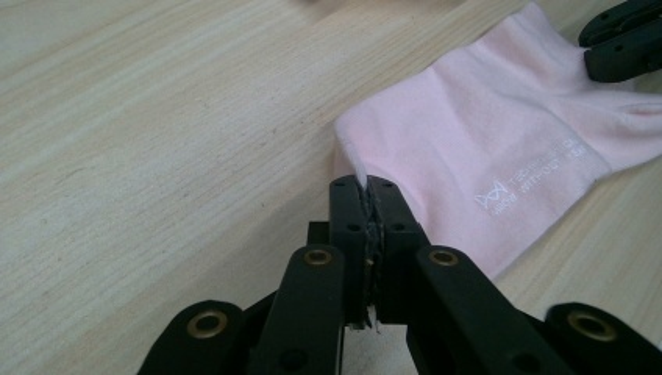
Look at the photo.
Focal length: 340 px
pixel (x=110, y=253) vs pixel (x=445, y=91) nearer: Pixel (x=110, y=253)
pixel (x=164, y=77) vs pixel (x=133, y=288) nearer: Pixel (x=133, y=288)
est. distance pixel (x=133, y=288) to pixel (x=77, y=213): 3.1 centimeters
distance from camera to pixel (x=77, y=213): 10.7 centimeters
measured distance pixel (x=537, y=300) to pixel (x=164, y=77): 16.2 centimeters
pixel (x=225, y=160) depth from viewpoint: 12.1 centimeters
spatial distance pixel (x=225, y=160) to pixel (x=445, y=91): 9.2 centimeters
